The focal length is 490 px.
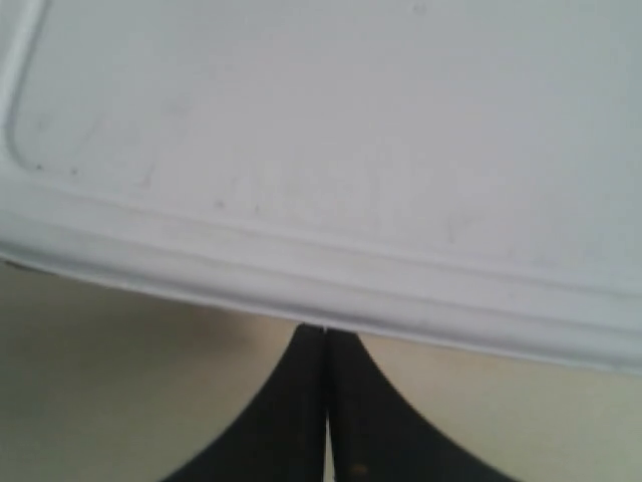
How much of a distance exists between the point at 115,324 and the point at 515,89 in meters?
0.136

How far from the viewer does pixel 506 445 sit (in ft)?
0.451

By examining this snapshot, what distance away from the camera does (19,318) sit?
0.485ft

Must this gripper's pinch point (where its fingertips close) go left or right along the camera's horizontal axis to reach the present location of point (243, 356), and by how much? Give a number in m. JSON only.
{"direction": "left", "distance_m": 0.024}

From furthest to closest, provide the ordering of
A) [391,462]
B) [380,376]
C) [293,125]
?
[293,125], [380,376], [391,462]

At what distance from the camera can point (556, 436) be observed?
138mm

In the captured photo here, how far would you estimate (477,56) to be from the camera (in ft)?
0.482

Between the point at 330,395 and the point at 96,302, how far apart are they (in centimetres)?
8.6

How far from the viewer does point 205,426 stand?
13.9cm

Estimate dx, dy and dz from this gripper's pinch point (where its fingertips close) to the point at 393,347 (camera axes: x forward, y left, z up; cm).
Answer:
(2.5, -2.0, -0.3)

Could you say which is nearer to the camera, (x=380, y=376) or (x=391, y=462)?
(x=391, y=462)

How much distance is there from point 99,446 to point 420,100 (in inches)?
5.17

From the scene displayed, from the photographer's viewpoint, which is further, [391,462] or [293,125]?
[293,125]

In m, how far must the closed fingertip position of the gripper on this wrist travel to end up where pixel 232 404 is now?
0.038

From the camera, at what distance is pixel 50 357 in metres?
0.145

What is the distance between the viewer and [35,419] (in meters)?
0.140

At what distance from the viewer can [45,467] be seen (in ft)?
0.446

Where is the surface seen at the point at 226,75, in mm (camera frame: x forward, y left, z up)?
(136, 26, 40)

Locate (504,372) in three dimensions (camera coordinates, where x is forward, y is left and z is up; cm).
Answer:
(14.3, -5.3, -4.3)

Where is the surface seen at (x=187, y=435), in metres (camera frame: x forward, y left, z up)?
(0.138, 0.037, -0.059)

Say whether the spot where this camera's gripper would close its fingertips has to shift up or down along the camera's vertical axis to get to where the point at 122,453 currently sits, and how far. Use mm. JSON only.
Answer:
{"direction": "down", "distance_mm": 30}

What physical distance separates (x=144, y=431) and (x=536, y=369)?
0.112 metres

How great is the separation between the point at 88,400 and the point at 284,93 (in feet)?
0.336

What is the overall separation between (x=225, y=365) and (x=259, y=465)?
83 millimetres

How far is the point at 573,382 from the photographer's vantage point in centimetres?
14.2

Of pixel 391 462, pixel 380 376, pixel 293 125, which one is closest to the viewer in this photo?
pixel 391 462

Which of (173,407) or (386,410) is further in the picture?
(173,407)
